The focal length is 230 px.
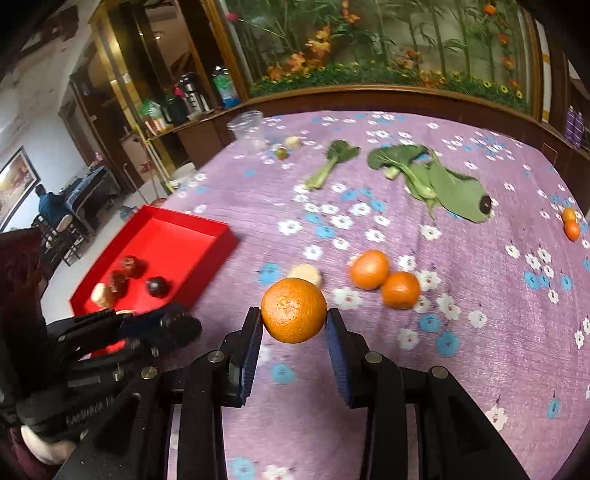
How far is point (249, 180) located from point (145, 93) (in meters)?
2.007

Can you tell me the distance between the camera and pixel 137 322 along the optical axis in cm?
13.0

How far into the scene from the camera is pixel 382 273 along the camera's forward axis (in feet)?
0.568

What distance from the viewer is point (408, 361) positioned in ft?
0.473

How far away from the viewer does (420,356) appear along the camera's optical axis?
0.143 metres

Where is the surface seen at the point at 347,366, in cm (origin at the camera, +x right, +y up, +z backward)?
(2.1, -4.1, -7.4)

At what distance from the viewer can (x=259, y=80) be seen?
3.690 feet

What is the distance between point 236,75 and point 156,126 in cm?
90.8

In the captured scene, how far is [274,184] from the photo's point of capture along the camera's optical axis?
348mm

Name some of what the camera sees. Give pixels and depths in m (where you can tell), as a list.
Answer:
- orange (294, 310): 0.106 m
- purple flowered tablecloth (479, 351)
- red tray (221, 236): 0.251 m

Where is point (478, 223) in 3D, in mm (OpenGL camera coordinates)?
(226, 37, -204)

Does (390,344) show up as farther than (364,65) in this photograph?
No

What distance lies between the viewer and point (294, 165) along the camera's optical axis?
1.233 ft

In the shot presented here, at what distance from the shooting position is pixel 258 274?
0.782 ft

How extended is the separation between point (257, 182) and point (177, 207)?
0.540 ft

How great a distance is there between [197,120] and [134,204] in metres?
2.007

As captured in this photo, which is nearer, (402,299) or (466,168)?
(402,299)

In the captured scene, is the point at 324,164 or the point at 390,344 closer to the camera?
the point at 390,344
